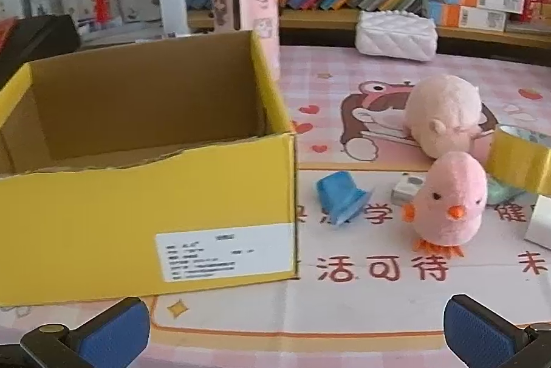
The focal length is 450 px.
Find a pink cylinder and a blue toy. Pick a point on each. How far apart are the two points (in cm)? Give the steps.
Pink cylinder: pixel (245, 5), depth ~ 50.8 cm
Blue toy: pixel (342, 196), depth ~ 36.7 cm
Offset in the image plane ~ 24.7 cm
Depth offset = 50.8 - 36.7 = 14.1 cm
Total distance = sqrt(offset in the image plane**2 + depth offset**2) = sqrt(24.7**2 + 14.1**2) = 28.4 cm
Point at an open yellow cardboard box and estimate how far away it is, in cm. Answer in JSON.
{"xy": [127, 215], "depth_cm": 25.7}
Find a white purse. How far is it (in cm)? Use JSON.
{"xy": [397, 33], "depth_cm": 63.9}
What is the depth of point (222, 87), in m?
0.437
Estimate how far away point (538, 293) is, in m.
0.299
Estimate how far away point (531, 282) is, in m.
0.308
